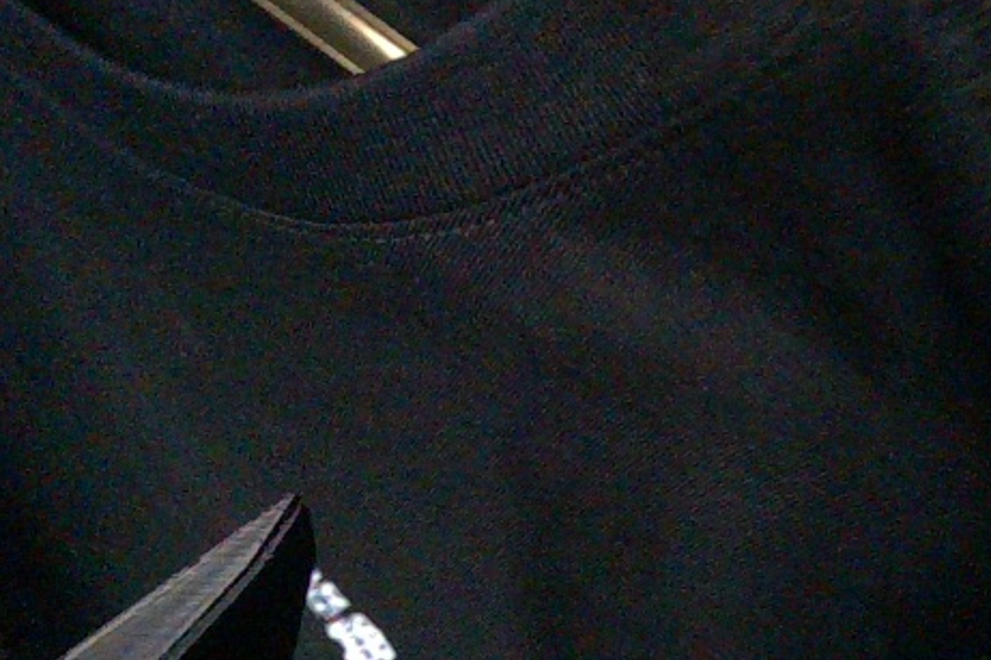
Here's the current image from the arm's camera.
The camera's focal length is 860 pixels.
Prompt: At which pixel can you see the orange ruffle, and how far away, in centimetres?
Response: I don't see an orange ruffle.

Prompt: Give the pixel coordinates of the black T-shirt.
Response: [708, 385]

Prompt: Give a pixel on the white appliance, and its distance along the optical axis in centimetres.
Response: The camera can't see the white appliance from here.

